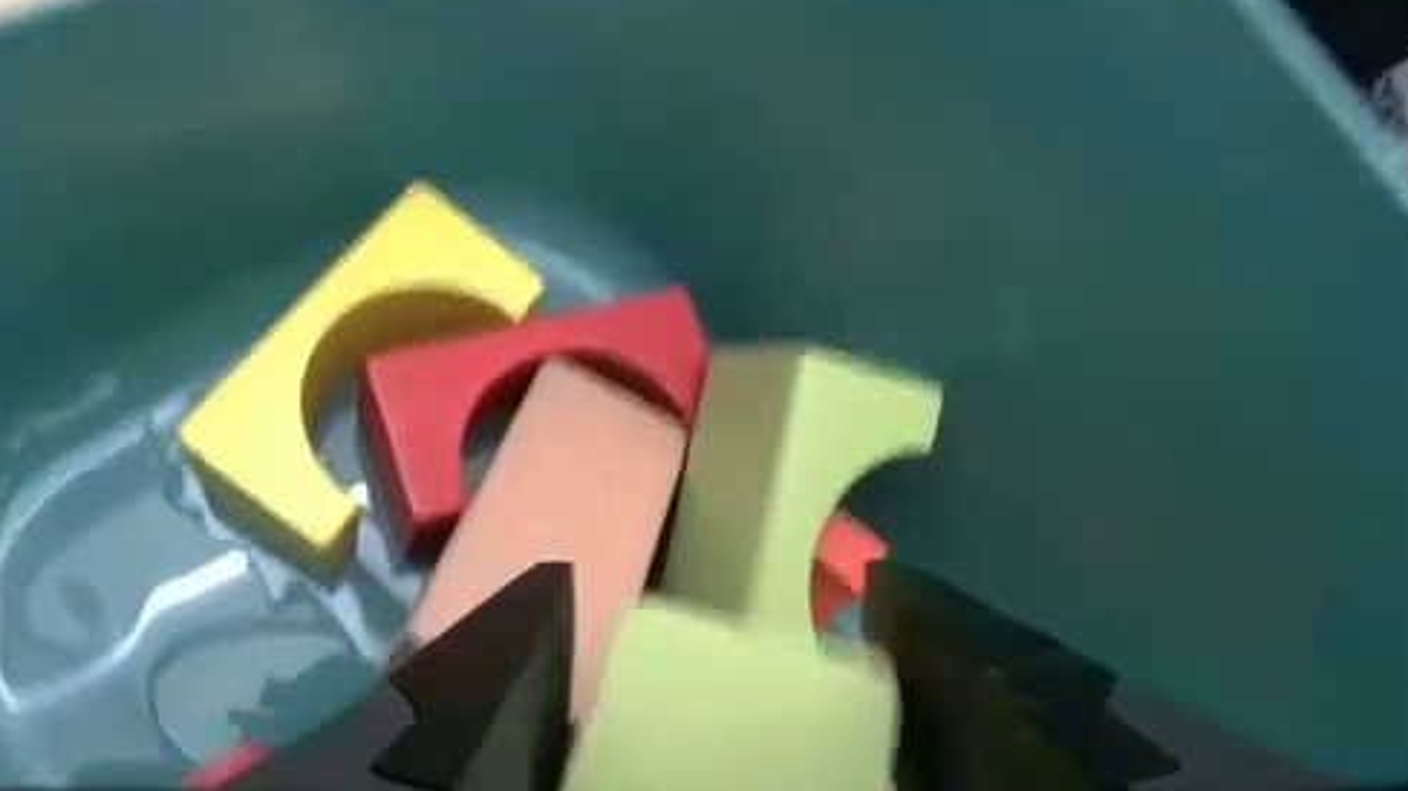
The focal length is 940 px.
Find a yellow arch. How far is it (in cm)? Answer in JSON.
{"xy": [344, 350], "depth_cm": 16.4}
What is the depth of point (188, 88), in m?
0.126
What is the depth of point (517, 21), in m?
0.149
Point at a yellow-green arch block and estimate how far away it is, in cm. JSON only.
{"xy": [754, 581], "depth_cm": 13.7}
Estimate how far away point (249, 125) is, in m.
0.139
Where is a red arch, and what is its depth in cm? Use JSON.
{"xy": [425, 402], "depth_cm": 15.3}
